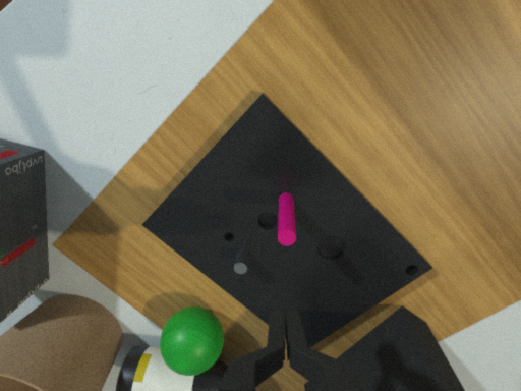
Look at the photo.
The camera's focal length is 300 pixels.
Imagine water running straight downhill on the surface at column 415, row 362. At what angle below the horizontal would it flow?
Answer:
Approx. 90 degrees
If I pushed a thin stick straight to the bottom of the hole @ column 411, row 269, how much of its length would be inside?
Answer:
Approx. 0.007 m
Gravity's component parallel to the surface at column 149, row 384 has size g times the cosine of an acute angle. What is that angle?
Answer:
Approx. 47 degrees
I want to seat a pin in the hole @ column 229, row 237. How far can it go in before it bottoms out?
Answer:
Approx. 0.008 m
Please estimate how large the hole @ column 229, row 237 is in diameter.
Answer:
Approx. 0.008 m
